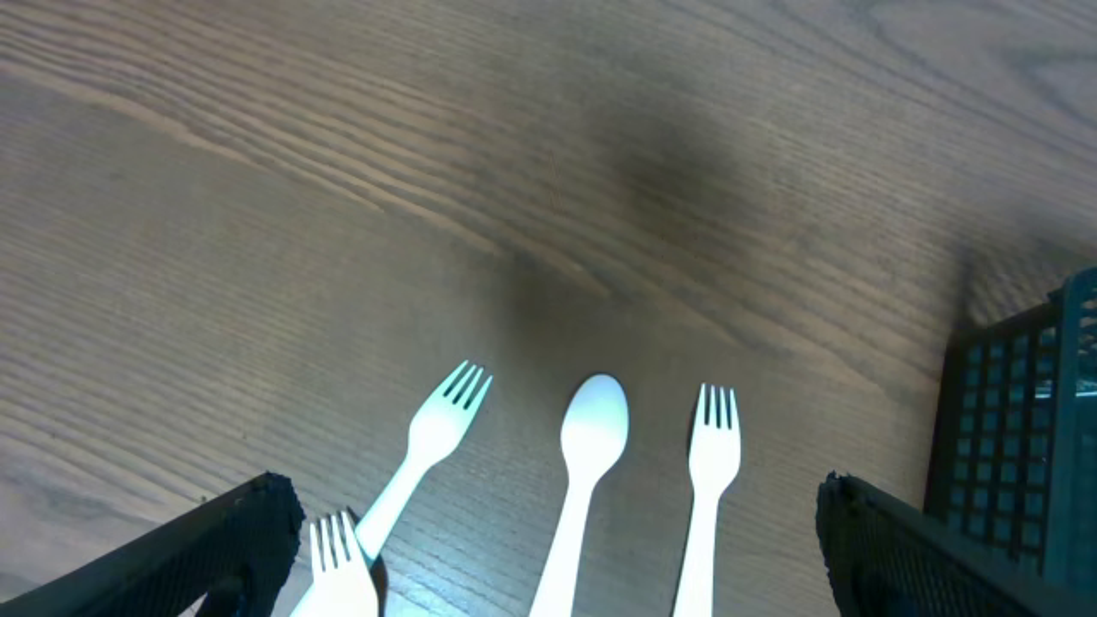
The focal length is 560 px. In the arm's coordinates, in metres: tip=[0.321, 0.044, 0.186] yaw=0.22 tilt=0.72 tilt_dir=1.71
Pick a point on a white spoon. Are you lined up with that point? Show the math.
White spoon: at (595, 419)
Spot straight below the gripper: (522, 475)
Error right in the image ≈ 0.036 m
Error up in the image ≈ 0.028 m
Image right, in the arm's axes = (cos(yaw), sin(yaw)) = (cos(0.22), sin(0.22)) = (0.976, 0.218)
Image up, in the arm's axes = (-sin(yaw), cos(yaw)) = (-0.218, 0.976)
Move = error right * image right + error up * image up = 0.036 * (0.976, 0.218) + 0.028 * (-0.218, 0.976) = (0.029, 0.035) m
Goal = tip + move = (0.321, 0.044) + (0.029, 0.035) = (0.350, 0.079) m
Length of the move = sqrt(0.029^2 + 0.035^2) = 0.045 m
Lined up (within 0.02 m)? 0.045 >= 0.02, so no
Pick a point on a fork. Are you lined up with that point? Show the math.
Fork: at (340, 580)
Spot straight below the gripper: (522, 475)
Error right in the image ≈ -0.086 m
Error up in the image ≈ -0.048 m
Image right, in the arm's axes = (cos(yaw), sin(yaw)) = (cos(0.22), sin(0.22)) = (0.976, 0.218)
Image up, in the arm's axes = (-sin(yaw), cos(yaw)) = (-0.218, 0.976)
Move = error right * image right + error up * image up = -0.086 * (0.976, 0.218) + (-0.048) * (-0.218, 0.976) = (-0.073, -0.066) m
Goal = tip + move = (0.321, 0.044) + (-0.073, -0.066) = (0.248, -0.022) m
Length of the move = sqrt((-0.073)^2 + (-0.066)^2) = 0.098 m
Lined up (within 0.02 m)? 0.098 >= 0.02, so no
